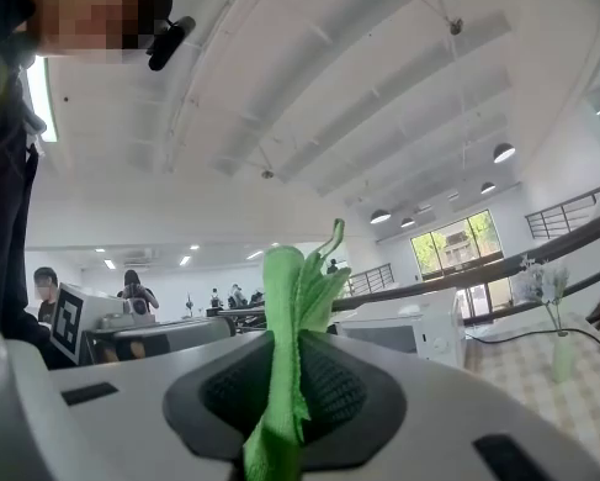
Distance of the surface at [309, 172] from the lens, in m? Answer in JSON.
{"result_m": 3.954}
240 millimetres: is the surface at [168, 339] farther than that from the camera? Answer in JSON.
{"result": false}
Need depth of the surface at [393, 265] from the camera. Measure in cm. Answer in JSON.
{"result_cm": 577.7}
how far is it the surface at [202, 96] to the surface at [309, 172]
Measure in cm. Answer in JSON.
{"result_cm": 260.9}
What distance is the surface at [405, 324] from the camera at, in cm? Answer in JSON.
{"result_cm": 51.0}
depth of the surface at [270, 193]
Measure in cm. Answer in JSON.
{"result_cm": 388.9}
